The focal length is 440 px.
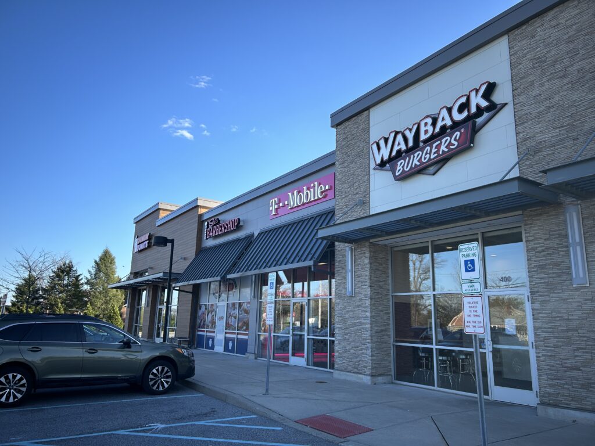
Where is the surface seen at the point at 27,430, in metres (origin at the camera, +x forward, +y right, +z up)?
(6.99, -4.25, -3.26)

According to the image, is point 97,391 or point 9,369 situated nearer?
point 9,369

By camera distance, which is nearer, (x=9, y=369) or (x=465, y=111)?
(x=9, y=369)

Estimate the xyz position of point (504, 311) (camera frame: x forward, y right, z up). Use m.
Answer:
(9.73, 4.54, -1.94)

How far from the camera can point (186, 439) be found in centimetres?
662

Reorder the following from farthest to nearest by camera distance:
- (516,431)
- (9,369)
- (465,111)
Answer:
1. (465,111)
2. (9,369)
3. (516,431)

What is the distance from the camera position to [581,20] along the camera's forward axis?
27.9 ft

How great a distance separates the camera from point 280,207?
17938 millimetres

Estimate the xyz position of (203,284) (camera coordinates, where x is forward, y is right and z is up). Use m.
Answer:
(23.23, -4.91, -3.24)

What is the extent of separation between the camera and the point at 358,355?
39.8 feet

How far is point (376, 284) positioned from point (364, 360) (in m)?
2.07

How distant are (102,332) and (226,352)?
1080cm

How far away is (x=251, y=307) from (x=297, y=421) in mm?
11250

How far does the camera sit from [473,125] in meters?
9.96

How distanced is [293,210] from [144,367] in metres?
8.69

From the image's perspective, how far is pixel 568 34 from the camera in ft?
28.5

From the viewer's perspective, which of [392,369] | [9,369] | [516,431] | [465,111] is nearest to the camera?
[516,431]

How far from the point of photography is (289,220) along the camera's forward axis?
17328 mm

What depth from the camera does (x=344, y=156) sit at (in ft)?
45.8

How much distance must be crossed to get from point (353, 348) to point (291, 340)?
13.6ft

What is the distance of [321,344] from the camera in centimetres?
1478

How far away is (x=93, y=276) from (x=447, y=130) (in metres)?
70.0

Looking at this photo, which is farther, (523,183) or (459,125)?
(459,125)
